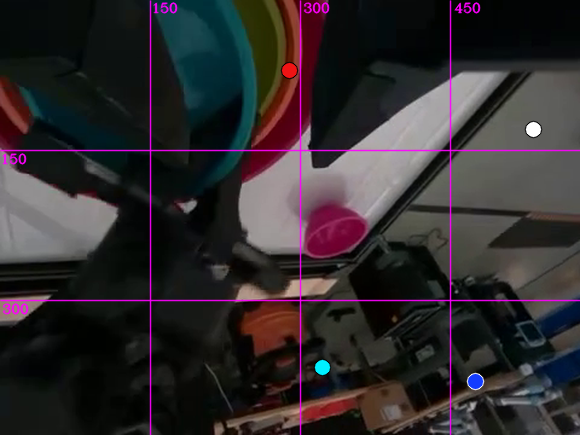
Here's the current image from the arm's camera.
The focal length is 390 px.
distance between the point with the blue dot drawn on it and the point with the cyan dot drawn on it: 125.8 centimeters
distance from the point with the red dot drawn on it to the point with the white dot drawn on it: 237.6 centimeters
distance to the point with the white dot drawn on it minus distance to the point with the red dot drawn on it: 190.4 centimeters
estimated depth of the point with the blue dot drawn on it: 325.2 centimeters
